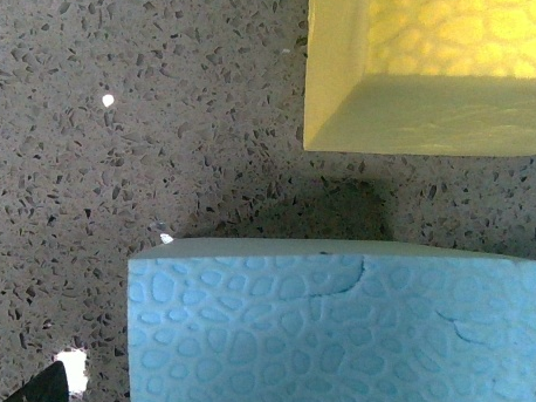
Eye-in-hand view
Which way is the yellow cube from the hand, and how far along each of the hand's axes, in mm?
Right: 20mm, up: 62mm, back: 11mm.
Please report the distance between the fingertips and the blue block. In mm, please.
35mm.
